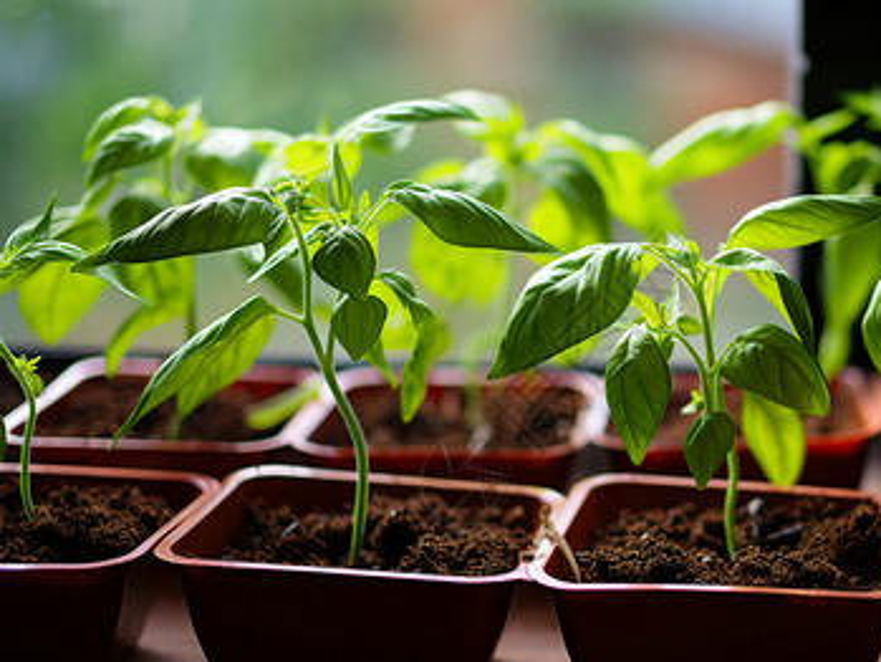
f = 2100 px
i need the depth for the terracotta-colored pot @ (339, 602)
Roughly is fine.
Answer: 46 centimeters.
How much more remote from the camera is the spot at (177, 66) than the seedling @ (329, 264)? Roughly is fine.
Answer: 20 centimeters.
Q: distance between the plant stem @ (337, 395) and the terracotta-colored pot @ (339, 602)? Roughly is fine.
Answer: 5 centimeters.
How much distance lies between the spot at (6, 476) and the seedling @ (329, 264), point to point? Roughly is fine.
Answer: 13 centimeters.
Looking from the camera, how much further away is the spot at (6, 476) than the potted plant @ (357, 329)? Roughly is fine.
Answer: 8 centimeters.
Can you estimate how far the potted plant @ (357, 329) is from the spot at (177, 66)? Roughly is fine.
Answer: 22 centimeters.
